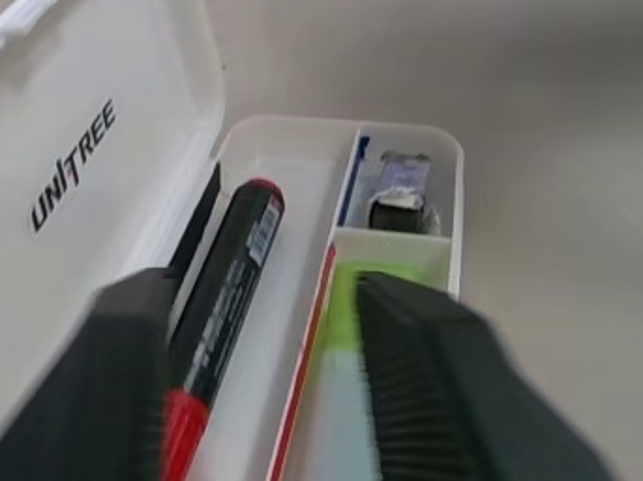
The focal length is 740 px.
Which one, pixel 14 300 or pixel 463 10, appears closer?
pixel 14 300

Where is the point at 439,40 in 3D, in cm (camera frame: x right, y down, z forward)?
(5.0, -8.8, 33.3)

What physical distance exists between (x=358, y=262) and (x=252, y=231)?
0.033 m

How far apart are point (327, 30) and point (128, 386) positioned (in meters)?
0.293

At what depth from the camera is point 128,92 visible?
7.95 inches

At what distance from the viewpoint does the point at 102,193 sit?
0.197 m

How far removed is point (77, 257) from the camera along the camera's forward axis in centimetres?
18.8

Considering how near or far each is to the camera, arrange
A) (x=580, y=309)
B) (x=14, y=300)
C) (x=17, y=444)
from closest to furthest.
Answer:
(x=17, y=444) < (x=14, y=300) < (x=580, y=309)

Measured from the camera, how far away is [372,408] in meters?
0.089

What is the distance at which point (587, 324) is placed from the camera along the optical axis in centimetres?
21.5

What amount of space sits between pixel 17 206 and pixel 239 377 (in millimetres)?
76

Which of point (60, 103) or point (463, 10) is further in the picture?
point (463, 10)

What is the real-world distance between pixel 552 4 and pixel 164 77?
0.705 ft

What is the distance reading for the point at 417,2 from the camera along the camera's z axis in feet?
1.182

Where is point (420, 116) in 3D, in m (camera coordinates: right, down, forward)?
(0.037, -0.048, 0.292)

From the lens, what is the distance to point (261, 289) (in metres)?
0.225

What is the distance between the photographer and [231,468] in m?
0.177
